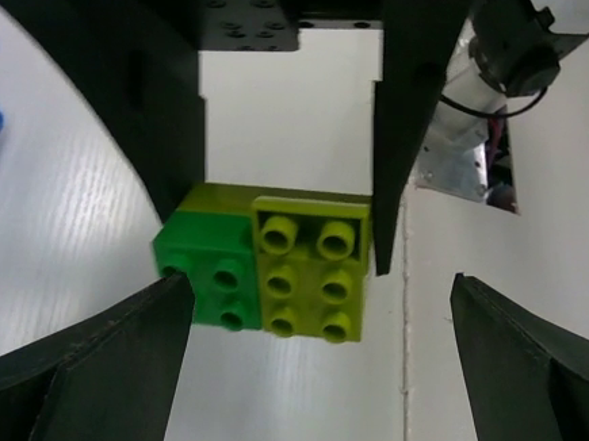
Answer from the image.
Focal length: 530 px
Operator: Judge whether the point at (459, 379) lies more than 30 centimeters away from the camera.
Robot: yep
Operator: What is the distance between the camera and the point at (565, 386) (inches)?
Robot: Looks like 2.9 inches.
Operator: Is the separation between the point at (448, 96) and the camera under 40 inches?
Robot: yep
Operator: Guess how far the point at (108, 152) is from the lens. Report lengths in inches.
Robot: That's 15.6 inches.
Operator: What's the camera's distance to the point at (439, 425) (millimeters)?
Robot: About 401 millimeters.
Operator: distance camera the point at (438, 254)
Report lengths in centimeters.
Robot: It's about 46.0 centimeters away.
